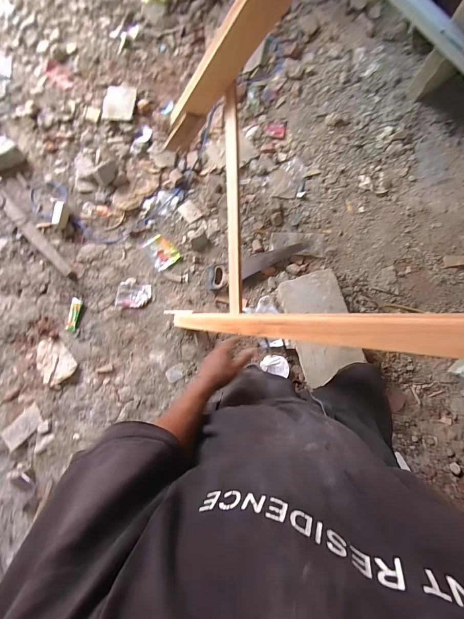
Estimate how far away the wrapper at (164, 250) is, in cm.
144.6
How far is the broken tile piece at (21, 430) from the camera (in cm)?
134.2
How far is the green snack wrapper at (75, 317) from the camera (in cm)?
139.8
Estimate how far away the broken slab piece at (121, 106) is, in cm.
151.2
